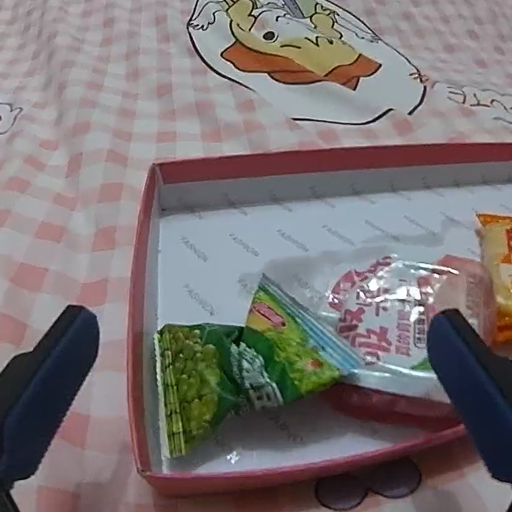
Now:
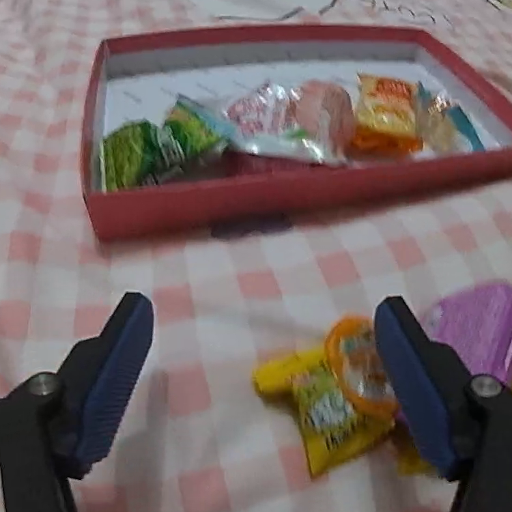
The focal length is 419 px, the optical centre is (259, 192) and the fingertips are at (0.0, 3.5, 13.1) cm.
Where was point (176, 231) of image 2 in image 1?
[269, 491]
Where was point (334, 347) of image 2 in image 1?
out of view
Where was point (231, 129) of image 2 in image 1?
[348, 352]
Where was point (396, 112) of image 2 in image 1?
out of view
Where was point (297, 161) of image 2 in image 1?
[437, 401]
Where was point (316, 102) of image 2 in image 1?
[458, 299]
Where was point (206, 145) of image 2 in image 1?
[314, 384]
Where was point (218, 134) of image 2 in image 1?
[330, 363]
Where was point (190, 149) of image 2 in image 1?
[292, 391]
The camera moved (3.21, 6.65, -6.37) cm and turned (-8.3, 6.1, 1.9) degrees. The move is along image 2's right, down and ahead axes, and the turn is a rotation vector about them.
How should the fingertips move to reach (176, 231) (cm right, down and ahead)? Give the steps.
Match in image 1: (269, 491)
Lens distortion: too large to triangulate
Depth ≈ 19.4 cm
Right of the camera = (x - centre x) * depth / focal length = (176 - 259) * 19.4 / 419 = -3.8 cm
Down from the camera = (y - centre y) * depth / focal length = (231 - 192) * 19.4 / 419 = 1.8 cm
Offset = (right, down, depth) - fingertips = (-3.8, 1.8, 19.4) - (0.0, 3.5, 13.1) = (-3.8, -1.7, 6.3) cm
Would the fingertips close on that exact spot? no
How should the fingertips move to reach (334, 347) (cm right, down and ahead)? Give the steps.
Match in image 1: out of view, so can't triangulate
Depth ≈ 14.0 cm
Right of the camera ≈ 2.7 cm
Down from the camera ≈ 5.5 cm
Offset = (right, down, depth) - fingertips = (2.7, 5.5, 14.0) - (0.0, 3.5, 13.1) = (2.7, 2.0, 0.9) cm
Would the fingertips close on that exact spot? no
